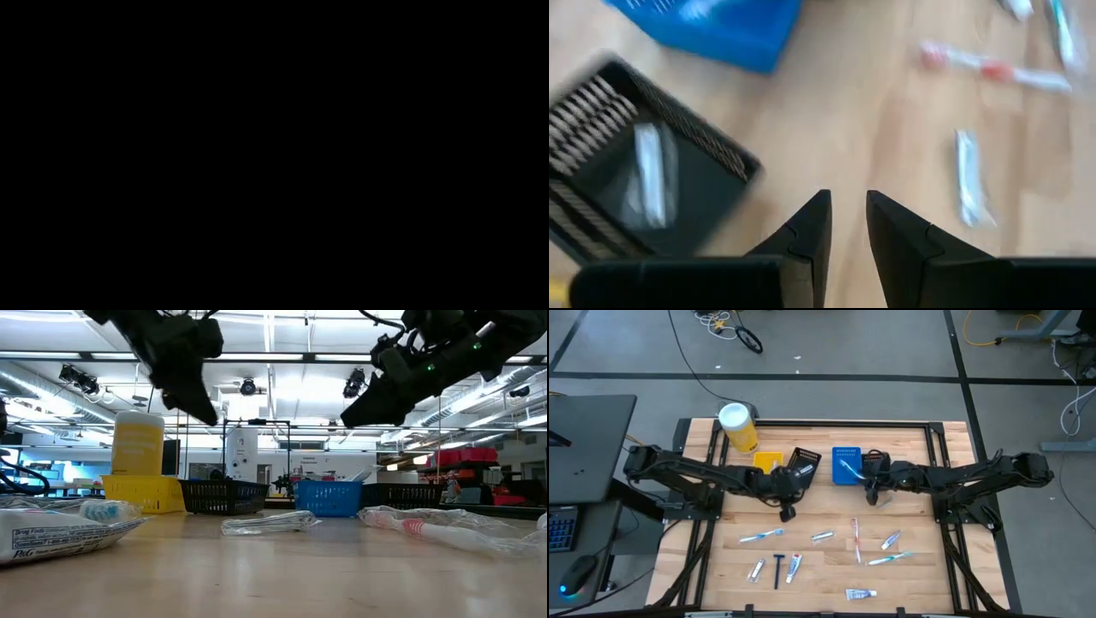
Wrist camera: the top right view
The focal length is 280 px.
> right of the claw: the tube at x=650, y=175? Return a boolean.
false
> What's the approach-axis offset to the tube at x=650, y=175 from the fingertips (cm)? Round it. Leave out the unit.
11
